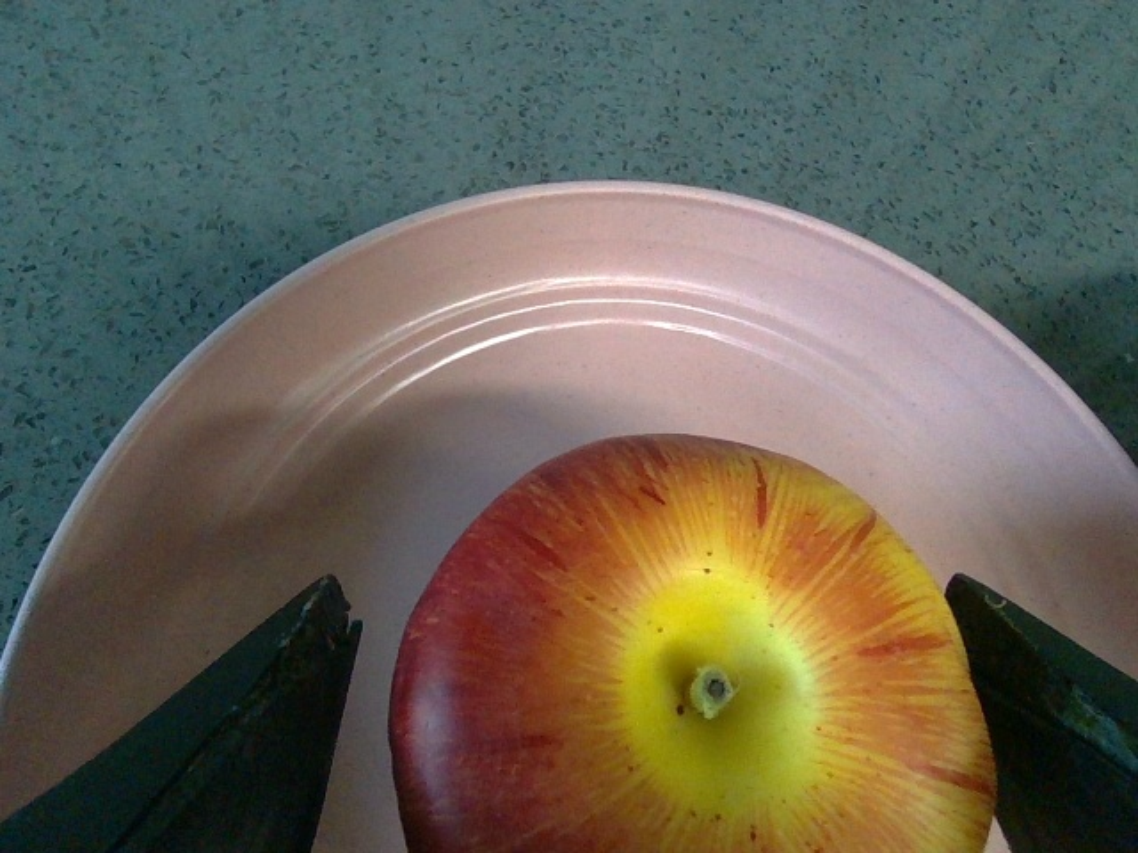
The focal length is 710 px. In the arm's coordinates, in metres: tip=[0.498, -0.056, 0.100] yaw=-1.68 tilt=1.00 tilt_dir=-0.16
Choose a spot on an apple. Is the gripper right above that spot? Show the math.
Apple: pixel (712, 660)
Where the gripper would land: (630, 585)
Gap right in the picture ≈ 0.004 m
Gap up in the picture ≈ -0.015 m
Picture right, in the arm's axes = (cos(yaw), sin(yaw)) = (cos(-1.68), sin(-1.68)) = (-0.109, -0.994)
Picture up, in the arm's axes = (-sin(yaw), cos(yaw)) = (0.994, -0.109)
Move = gap right · picture right + gap up · picture up = 0.004 · (-0.109, -0.994) + (-0.015) · (0.994, -0.109) = (-0.015, -0.002) m
New position = tip + move = (0.498, -0.056) + (-0.015, -0.002) = (0.483, -0.058) m
Length of the move = √((-0.015)² + (-0.002)²) = 0.015 m
Lined up (within 0.02 m)? 0.015 < 0.02, so yes
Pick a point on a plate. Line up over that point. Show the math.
Plate: pixel (536, 340)
Where the gripper would land: (630, 585)
Gap right in the picture ≈ -0.013 m
Gap up in the picture ≈ 0.058 m
Picture right, in the arm's axes = (cos(yaw), sin(yaw)) = (cos(-1.68), sin(-1.68)) = (-0.109, -0.994)
Picture up, in the arm's axes = (-sin(yaw), cos(yaw)) = (0.994, -0.109)
Move = gap right · picture right + gap up · picture up = -0.013 · (-0.109, -0.994) + 0.058 · (0.994, -0.109) = (0.059, 0.007) m
New position = tip + move = (0.498, -0.056) + (0.059, 0.007) = (0.557, -0.049) m
Length of the move = √(0.059² + 0.007²) = 0.059 m
Lined up before the move (within 0.02 m)? 0.059 ≥ 0.02, so no
